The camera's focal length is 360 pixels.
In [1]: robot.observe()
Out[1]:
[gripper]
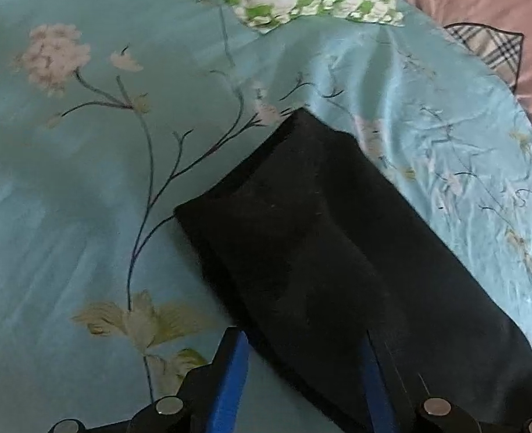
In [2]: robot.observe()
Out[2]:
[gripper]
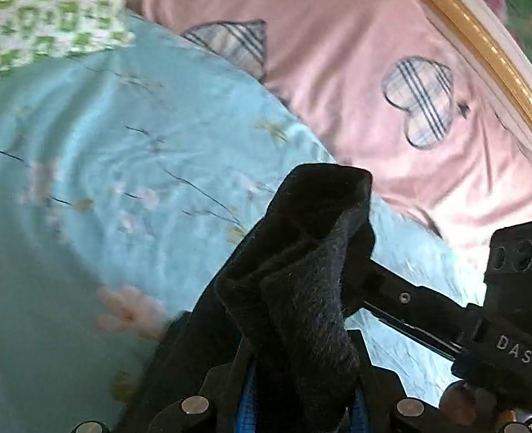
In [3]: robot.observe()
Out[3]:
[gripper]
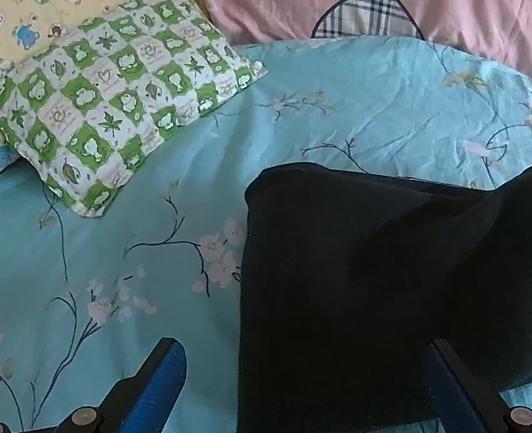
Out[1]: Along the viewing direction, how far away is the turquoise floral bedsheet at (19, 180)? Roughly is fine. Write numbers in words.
six inches
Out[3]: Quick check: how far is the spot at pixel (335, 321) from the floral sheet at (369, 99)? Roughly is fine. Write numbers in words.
fourteen inches
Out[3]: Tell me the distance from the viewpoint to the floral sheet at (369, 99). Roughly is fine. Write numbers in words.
seventeen inches
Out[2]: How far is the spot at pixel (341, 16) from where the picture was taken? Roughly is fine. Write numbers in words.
twenty-two inches
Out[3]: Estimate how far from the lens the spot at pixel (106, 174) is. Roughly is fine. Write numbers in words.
fourteen inches
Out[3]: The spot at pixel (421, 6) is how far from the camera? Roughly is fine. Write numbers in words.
seventeen inches
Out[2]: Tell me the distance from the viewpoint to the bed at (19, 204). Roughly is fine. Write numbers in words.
ten inches
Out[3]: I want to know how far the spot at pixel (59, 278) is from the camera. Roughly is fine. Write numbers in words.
eleven inches
